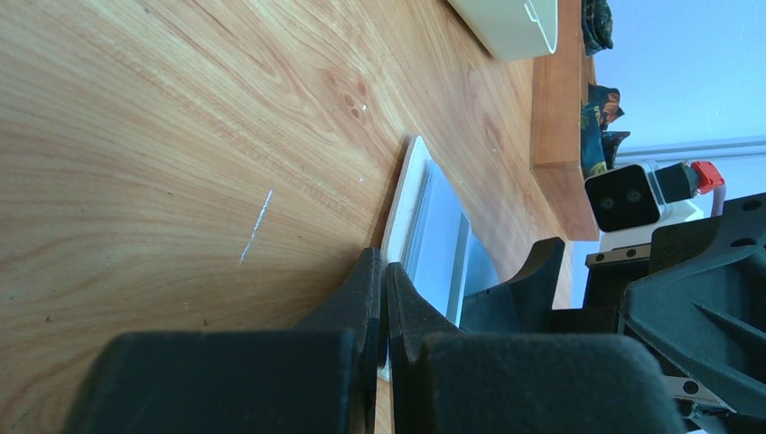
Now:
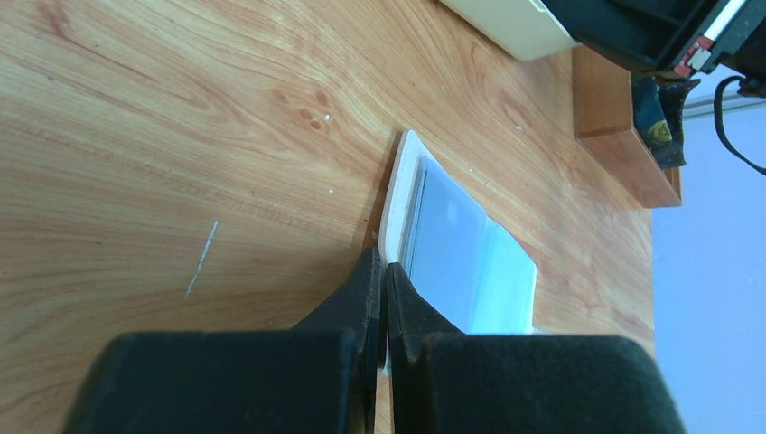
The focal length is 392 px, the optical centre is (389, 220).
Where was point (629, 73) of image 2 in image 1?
[579, 117]
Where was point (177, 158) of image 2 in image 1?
[245, 120]
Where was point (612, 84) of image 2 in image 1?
[565, 124]
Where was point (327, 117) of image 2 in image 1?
[364, 108]
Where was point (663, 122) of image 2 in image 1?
[603, 163]
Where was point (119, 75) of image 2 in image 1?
[205, 23]
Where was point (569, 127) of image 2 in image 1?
[526, 157]
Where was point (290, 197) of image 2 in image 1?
[330, 179]
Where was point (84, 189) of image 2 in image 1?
[163, 134]
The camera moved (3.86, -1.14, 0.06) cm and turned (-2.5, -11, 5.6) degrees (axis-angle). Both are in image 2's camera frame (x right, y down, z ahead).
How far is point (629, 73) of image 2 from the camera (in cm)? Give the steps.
Match in image 1: (579, 117)
Lens distortion: small
With the camera's turn undone = (579, 117) rotated by (2.5, 11, -5.6) degrees = (672, 60)
Parallax in x = 672 - 629 = 43 px
Pixels from centre = 672 - 389 = 283 px
Depth = (focal length · move right - pixels from centre · move ahead) / parallax = (392 · 3.86 - 283 · 0.06) / 43 = (1513.12 - 16.98) / 43 = 1496.14 / 43 = 34.8 cm
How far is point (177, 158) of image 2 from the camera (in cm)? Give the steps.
Match in image 1: (245, 120)
Lens distortion: small
With the camera's turn undone = (245, 120) rotated by (2.5, 11, -5.6) degrees = (315, 118)
Parallax in x = 315 - 177 = 138 px
Pixels from centre = 315 - 389 = -74 px
Depth = (focal length · move right - pixels from centre · move ahead) / parallax = (392 · 3.86 - (-74) · 0.06) / 138 = (1513.12 - (-4.44)) / 138 = 1517.56 / 138 = 11.0 cm
